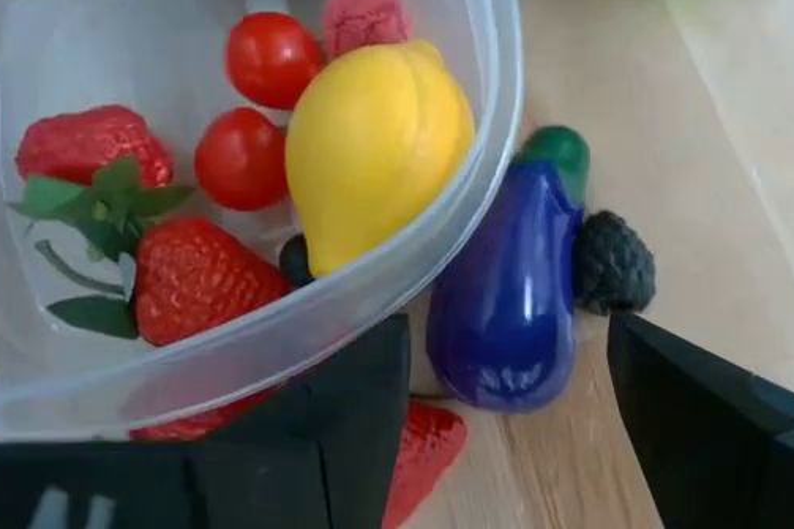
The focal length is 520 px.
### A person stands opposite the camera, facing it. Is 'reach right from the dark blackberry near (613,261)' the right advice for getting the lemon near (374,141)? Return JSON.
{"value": "yes"}

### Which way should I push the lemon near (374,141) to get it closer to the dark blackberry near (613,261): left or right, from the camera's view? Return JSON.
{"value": "right"}

